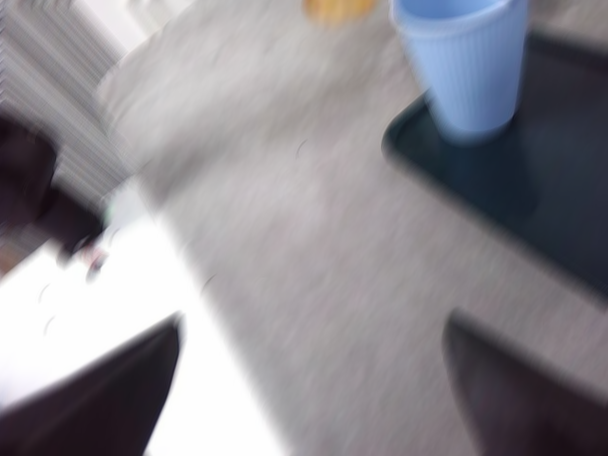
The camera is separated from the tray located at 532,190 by 28.5 cm.
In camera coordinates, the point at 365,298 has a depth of 29.7 cm.
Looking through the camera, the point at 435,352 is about 25.8 cm away.
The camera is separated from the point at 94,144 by 135.3 cm.
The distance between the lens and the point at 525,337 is 24.2 cm.
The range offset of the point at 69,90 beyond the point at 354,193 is 87.2 cm.
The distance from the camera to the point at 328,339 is 29.1 cm.
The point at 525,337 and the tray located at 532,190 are 10.0 cm apart.
